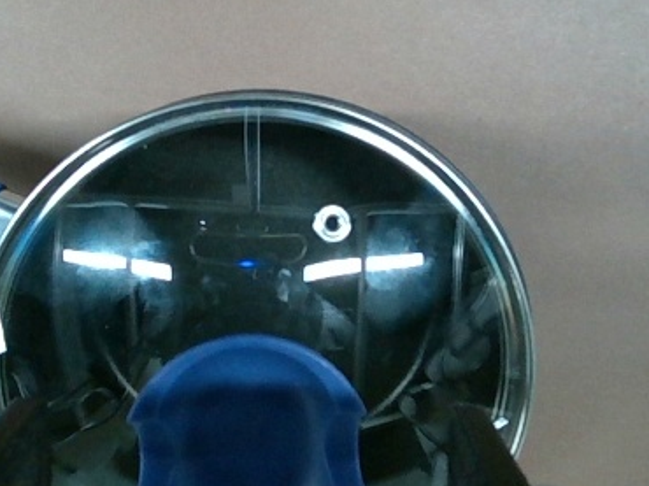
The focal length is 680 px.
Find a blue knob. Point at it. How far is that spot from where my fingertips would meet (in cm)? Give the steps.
Where the fingertips would meet: pixel (250, 443), depth ≈ 16.4 cm
Blue knob: pixel (248, 451), depth ≈ 16.5 cm
Forward = object depth − fingertip depth = 16.5 − 16.4 = 0.1 cm
Right of the fingertips ≈ -0.1 cm
Down from the fingertips ≈ 0.2 cm
Straight-line distance = √(forward² + right² + down²) = √(0.1² + (-0.1)² + 0.2²) = 0.2 cm
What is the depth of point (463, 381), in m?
0.216
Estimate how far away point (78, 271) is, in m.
0.214
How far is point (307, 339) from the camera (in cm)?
21.6
